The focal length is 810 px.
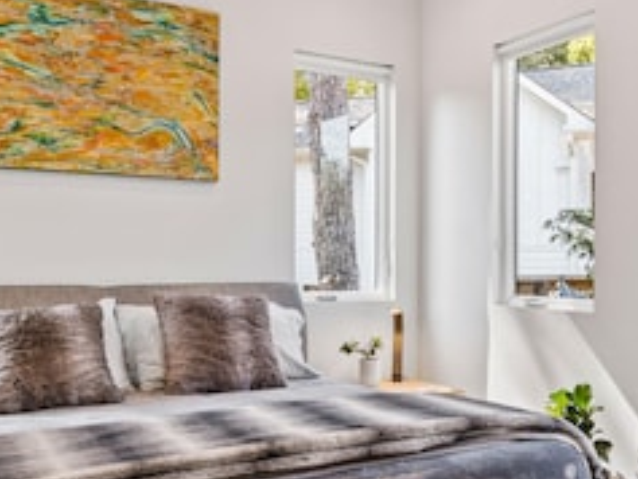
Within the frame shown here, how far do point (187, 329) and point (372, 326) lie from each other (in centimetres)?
168

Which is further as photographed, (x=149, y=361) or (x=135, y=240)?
(x=135, y=240)

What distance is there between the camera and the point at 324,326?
4717 millimetres

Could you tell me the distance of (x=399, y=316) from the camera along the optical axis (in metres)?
4.53

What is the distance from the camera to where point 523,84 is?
449cm

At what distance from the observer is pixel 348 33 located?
15.8 ft

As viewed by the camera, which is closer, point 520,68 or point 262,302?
point 262,302

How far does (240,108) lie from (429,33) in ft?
4.49

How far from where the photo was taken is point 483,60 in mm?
4594

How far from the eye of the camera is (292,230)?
15.1 feet

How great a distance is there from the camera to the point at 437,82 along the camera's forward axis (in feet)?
16.2

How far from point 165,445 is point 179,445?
0.03 m

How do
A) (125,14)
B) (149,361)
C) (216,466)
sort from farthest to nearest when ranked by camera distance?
(125,14), (149,361), (216,466)

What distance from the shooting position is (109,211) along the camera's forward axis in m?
4.07

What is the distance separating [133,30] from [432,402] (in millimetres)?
2471

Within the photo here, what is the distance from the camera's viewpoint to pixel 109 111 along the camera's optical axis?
4.02 metres

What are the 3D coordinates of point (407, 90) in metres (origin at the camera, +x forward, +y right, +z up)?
(5.06, 0.56, 0.93)

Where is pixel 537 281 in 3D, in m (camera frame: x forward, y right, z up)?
(4.37, 1.18, -0.23)

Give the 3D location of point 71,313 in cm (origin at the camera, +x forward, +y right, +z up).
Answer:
(322, -97, -29)

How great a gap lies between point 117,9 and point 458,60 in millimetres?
1955

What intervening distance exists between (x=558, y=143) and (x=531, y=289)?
792 mm

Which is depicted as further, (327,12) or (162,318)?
(327,12)

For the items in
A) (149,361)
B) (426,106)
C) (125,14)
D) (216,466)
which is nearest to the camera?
(216,466)
